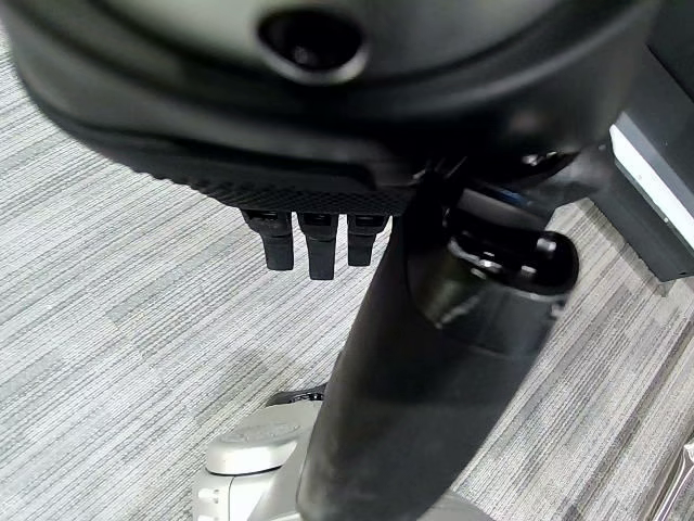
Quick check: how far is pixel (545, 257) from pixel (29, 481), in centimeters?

Roughly 74.0 cm in a straight line.

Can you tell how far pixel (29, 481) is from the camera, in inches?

That's 18.7 in.

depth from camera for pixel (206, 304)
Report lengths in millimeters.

The camera is 574 mm from pixel (206, 304).

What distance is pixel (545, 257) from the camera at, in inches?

Depth: 2.6 in.

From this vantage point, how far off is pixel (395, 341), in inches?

Roughly 2.9 in from the viewpoint.

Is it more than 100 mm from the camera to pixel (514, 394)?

Nope.

